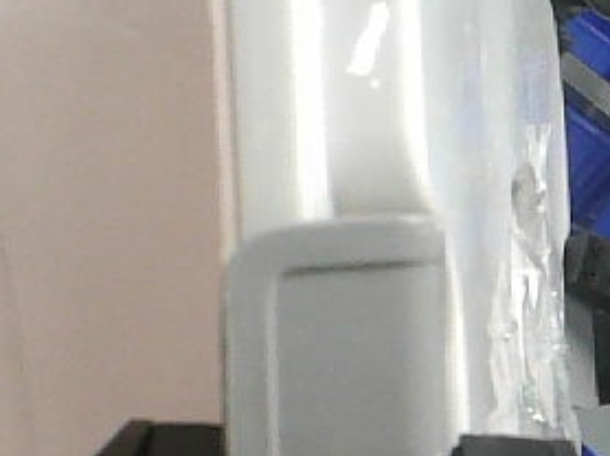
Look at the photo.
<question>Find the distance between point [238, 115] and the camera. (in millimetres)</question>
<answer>112 mm</answer>
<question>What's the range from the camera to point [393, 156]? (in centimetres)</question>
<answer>11.1 cm</answer>
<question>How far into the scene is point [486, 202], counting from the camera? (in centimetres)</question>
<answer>21.5 cm</answer>
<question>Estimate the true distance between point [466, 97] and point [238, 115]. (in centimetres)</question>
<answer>8.4 cm</answer>
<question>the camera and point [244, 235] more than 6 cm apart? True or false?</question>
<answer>true</answer>
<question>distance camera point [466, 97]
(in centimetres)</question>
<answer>18.7 cm</answer>
